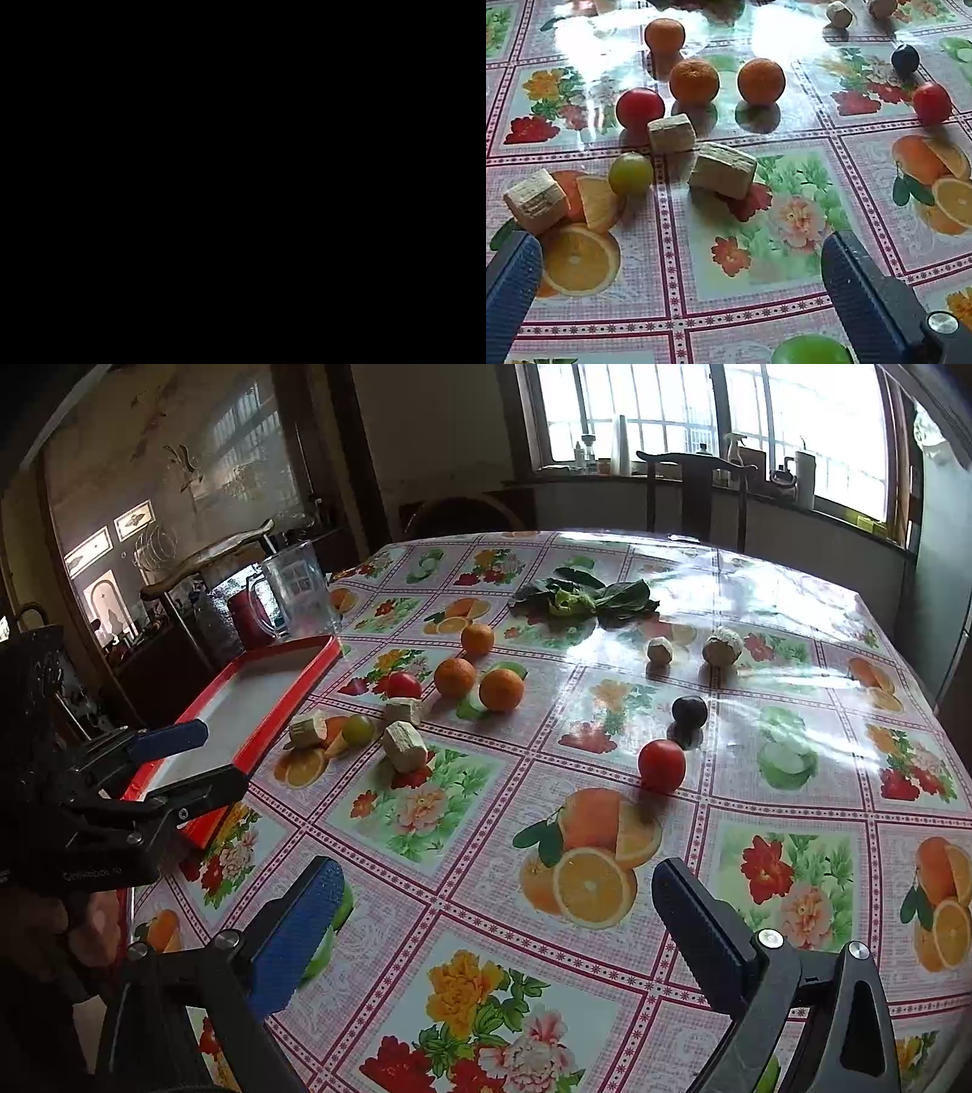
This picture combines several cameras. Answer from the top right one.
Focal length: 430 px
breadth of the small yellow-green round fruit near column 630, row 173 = 3 centimeters
